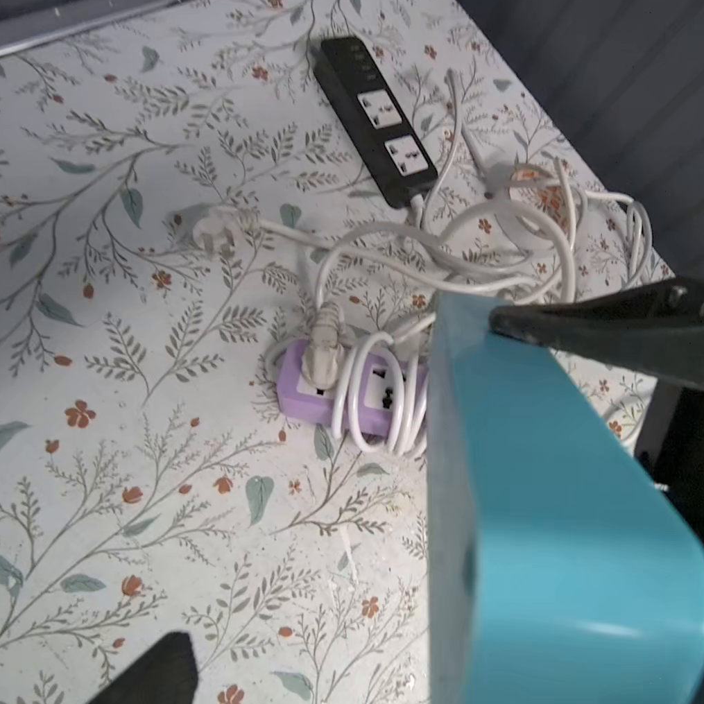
1. How far does the hand need to go straight ahead to be even with the purple power strip at pixel [311, 399]?
Approximately 23.5cm.
2. Estimate how much forward motion is left before the fingertips come level with the white plug at pixel [213, 229].
About 30.3cm along the axis.
3. Left or right: which way must the jaws travel to line up with the white plug at pixel [213, 229]?
For the white plug at pixel [213, 229], it's left.
4. How far is it, along the gripper's heading, from the fingertips to the black power strip at pixel [388, 132]?
43.7cm ahead.
5. In the gripper frame, how far must I translate up or down so I'm aligned with the white plug at pixel [213, 229]?
Estimate: 3.0cm up.
